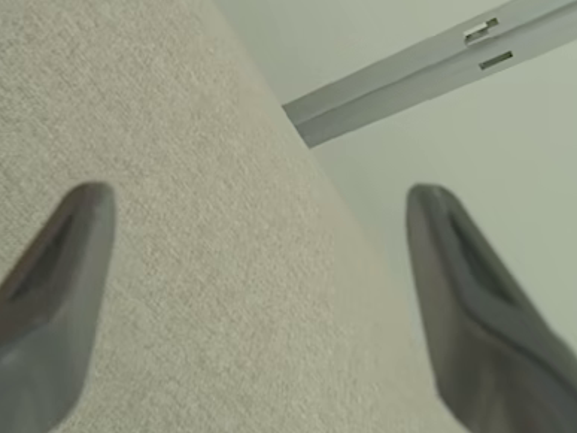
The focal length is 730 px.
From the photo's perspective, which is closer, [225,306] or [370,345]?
[225,306]

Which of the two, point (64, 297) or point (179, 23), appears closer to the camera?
point (64, 297)

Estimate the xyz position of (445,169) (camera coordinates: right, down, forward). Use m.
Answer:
(0.171, -0.052, 0.817)

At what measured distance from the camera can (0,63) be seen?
8.75 inches

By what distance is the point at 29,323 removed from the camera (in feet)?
0.272

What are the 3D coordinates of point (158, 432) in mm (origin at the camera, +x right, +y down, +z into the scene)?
(-42, 69, 235)

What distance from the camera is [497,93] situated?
0.757 m

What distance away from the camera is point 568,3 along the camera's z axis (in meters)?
0.690

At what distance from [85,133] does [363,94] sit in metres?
0.571

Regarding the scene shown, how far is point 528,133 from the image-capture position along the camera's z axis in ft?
2.556

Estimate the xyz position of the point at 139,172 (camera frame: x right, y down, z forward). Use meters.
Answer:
(-0.056, -0.016, 0.270)

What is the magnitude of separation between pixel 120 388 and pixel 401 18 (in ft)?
1.982

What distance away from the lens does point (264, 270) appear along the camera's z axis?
1.104ft

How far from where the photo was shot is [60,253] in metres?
0.094

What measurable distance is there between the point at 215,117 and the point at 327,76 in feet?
1.580

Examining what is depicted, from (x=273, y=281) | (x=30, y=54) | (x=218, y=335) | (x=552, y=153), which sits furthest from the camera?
(x=552, y=153)

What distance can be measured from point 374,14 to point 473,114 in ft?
0.484

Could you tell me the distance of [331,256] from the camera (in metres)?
0.417

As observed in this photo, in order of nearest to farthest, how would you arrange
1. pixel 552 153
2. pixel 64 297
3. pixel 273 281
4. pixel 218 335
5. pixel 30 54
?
pixel 64 297 → pixel 30 54 → pixel 218 335 → pixel 273 281 → pixel 552 153

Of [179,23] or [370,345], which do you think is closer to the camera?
[179,23]

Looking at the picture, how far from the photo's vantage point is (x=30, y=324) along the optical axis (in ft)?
0.272

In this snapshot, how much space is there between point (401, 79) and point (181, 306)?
558mm
